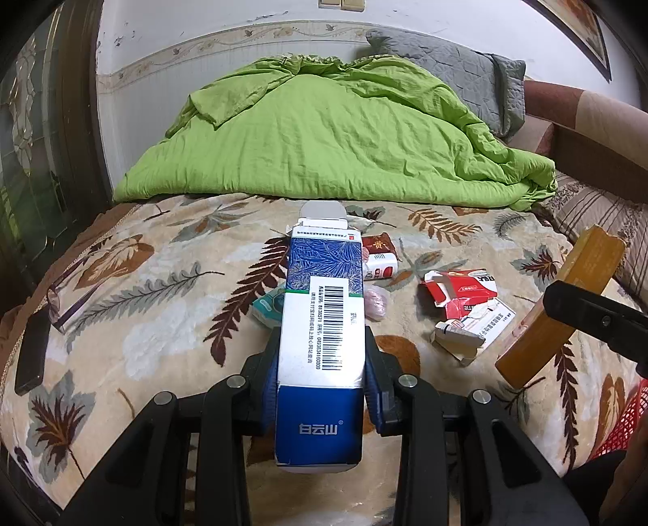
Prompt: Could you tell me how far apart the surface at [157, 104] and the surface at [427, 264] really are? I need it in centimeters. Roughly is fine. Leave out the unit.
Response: 111

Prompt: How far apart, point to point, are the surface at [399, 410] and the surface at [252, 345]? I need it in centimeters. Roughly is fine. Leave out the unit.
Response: 17

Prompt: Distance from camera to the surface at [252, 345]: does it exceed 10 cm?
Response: yes

